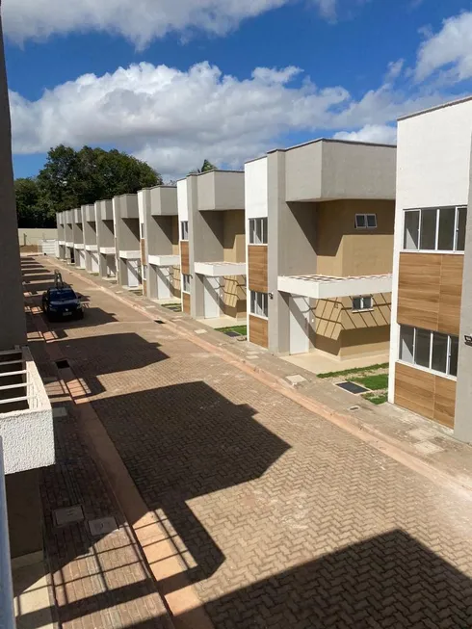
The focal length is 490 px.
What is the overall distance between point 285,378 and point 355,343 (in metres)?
4.05

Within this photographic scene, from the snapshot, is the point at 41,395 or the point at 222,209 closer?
the point at 41,395

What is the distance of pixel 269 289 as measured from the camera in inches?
771

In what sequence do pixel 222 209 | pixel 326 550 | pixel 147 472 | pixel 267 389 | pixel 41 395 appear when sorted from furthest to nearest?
1. pixel 222 209
2. pixel 267 389
3. pixel 147 472
4. pixel 326 550
5. pixel 41 395

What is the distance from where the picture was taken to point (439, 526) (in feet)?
28.1

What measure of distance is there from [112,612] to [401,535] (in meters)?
4.80

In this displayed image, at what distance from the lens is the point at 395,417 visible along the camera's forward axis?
42.5 ft

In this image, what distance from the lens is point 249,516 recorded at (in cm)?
883

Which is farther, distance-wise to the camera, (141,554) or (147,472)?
(147,472)

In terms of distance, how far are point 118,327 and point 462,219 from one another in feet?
60.4

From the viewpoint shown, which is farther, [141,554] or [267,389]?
[267,389]

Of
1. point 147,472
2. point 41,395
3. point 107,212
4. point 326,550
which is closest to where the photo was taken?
point 41,395

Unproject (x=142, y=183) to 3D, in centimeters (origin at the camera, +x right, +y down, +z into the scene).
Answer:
(-1517, -2116, 7969)

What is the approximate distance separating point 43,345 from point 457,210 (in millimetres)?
17436

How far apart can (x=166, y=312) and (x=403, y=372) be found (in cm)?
1828

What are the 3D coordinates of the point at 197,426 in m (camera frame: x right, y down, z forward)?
(-0.99, 2.90, 12.80)

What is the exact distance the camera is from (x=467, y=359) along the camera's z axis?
11367mm

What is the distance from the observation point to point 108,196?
76.7 metres

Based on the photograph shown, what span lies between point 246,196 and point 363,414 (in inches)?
436

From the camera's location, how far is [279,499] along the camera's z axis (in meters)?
9.38

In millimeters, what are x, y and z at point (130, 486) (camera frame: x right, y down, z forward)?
(-2111, 3450, 9875)

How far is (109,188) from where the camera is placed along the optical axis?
254 feet

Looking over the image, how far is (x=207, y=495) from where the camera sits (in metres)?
9.53
